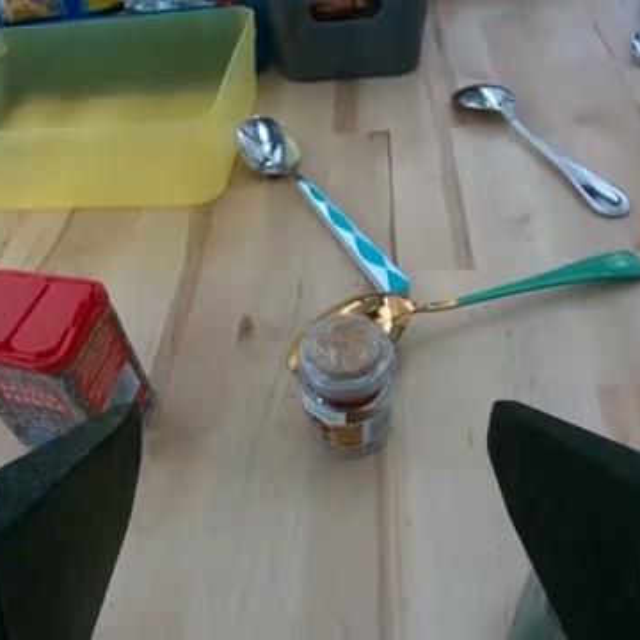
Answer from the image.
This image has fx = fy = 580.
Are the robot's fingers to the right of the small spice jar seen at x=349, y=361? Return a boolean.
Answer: false
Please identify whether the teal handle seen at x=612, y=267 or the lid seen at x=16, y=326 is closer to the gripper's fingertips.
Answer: lid
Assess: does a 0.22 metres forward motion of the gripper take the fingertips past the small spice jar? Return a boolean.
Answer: true
